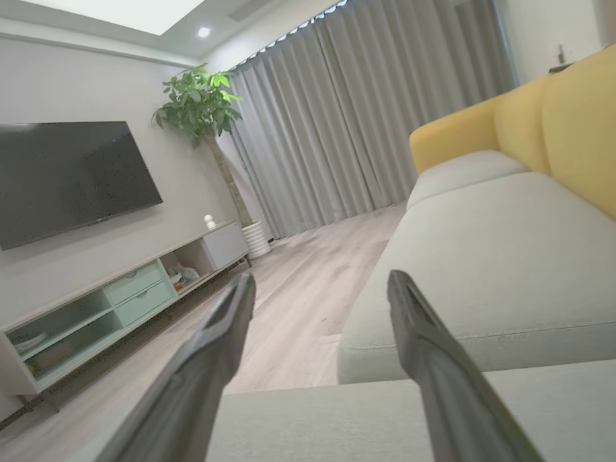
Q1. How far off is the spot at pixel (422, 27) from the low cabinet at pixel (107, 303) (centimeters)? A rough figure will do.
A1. 334

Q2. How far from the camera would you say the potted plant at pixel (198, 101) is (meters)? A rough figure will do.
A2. 3.09

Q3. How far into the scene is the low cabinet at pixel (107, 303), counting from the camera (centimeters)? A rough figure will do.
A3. 196

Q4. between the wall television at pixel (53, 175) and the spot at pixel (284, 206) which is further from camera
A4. spot at pixel (284, 206)

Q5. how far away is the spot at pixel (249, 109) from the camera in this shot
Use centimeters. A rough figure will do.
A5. 388

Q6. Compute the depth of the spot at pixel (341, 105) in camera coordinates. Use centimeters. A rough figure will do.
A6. 349

